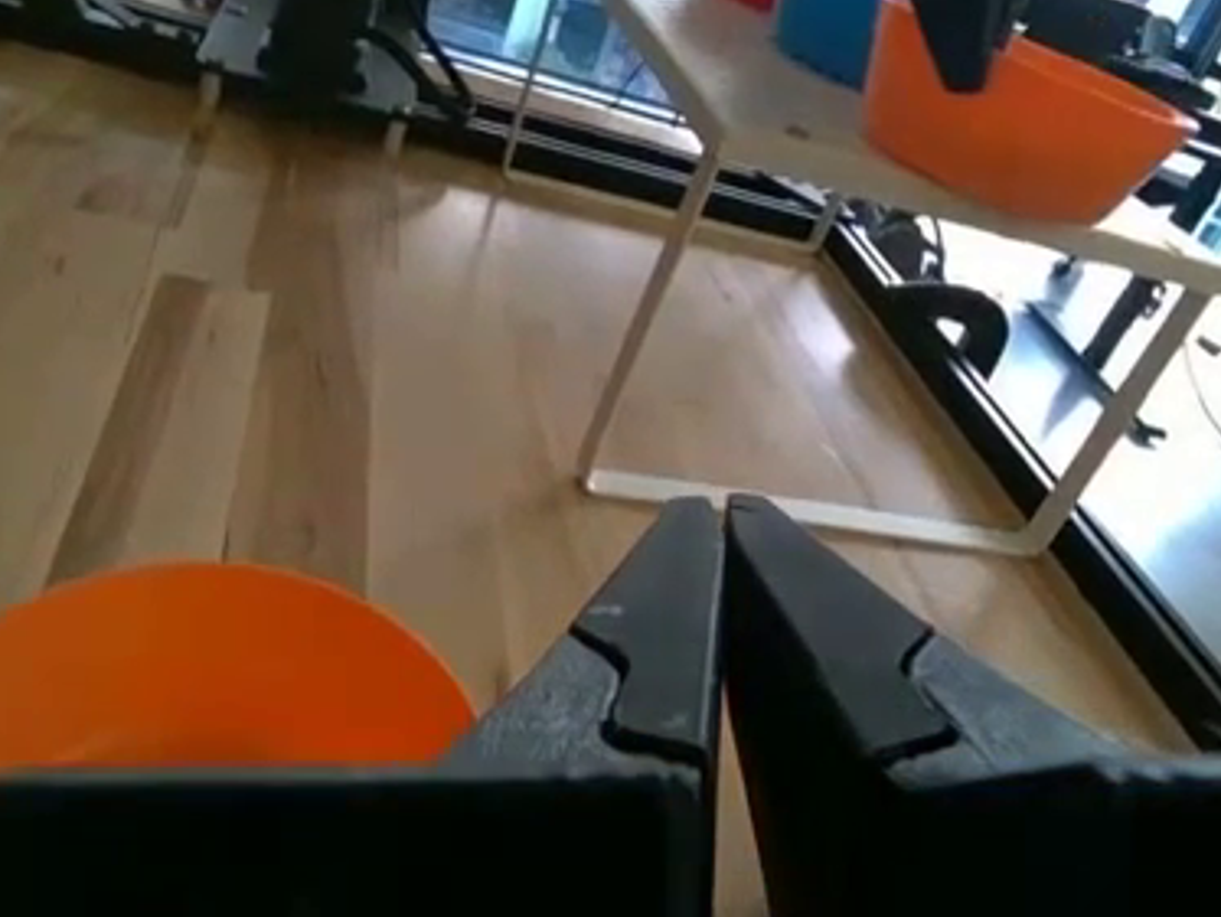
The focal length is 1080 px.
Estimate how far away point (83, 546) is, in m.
0.309
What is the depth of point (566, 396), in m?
0.469
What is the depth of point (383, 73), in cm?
65.9
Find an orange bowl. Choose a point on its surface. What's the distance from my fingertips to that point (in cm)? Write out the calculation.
Where the fingertips would meet: pixel (731, 548), depth ~ 10.9 cm
Orange bowl: pixel (1046, 145), depth ~ 36.8 cm
Forward = object depth - fingertip depth = 36.8 - 10.9 = 25.9 cm
Right of the fingertips ~ 13.3 cm
Down from the fingertips ~ -9.4 cm
Straight-line distance = sqrt(forward**2 + right**2 + down**2) = sqrt(25.9**2 + 13.3**2 + (-9.4)**2) = 30.6 cm
